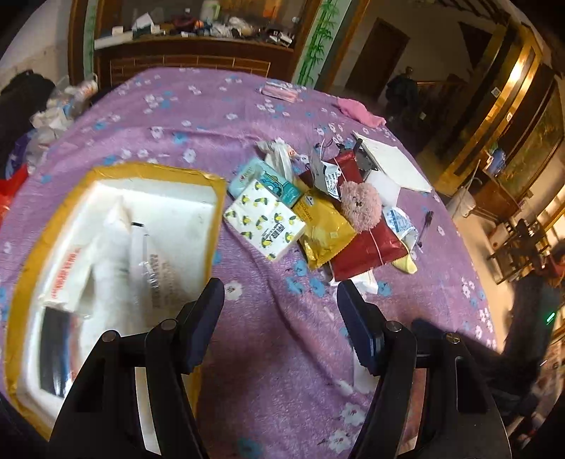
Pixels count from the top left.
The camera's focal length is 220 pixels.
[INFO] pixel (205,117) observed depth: 0.360 m
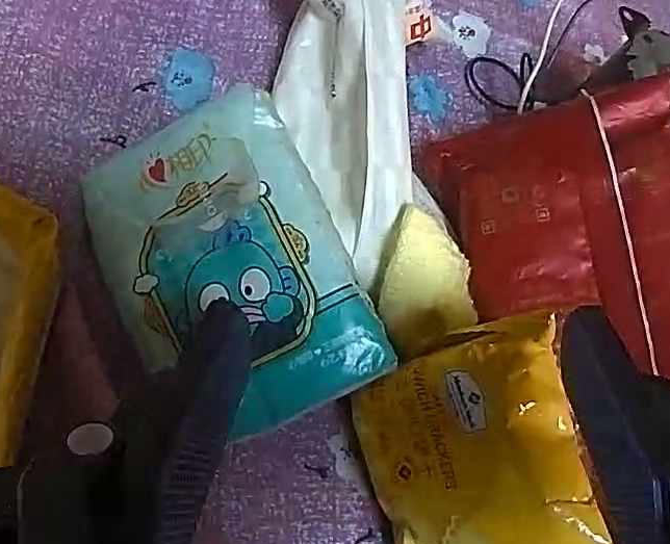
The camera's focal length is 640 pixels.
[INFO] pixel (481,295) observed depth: 0.170 m
